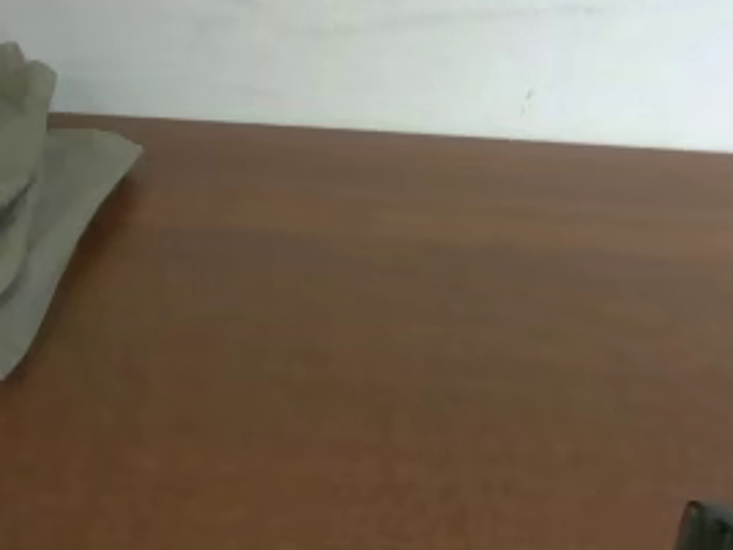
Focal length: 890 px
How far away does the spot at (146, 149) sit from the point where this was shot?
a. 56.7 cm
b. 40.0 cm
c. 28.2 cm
a. 56.7 cm
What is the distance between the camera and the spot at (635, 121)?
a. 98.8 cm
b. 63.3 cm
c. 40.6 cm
b. 63.3 cm
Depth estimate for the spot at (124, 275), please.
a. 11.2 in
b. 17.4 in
b. 17.4 in
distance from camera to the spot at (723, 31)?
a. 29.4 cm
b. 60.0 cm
b. 60.0 cm
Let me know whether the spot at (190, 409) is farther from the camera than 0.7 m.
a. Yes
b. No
b. No
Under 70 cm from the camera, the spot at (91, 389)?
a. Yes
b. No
a. Yes
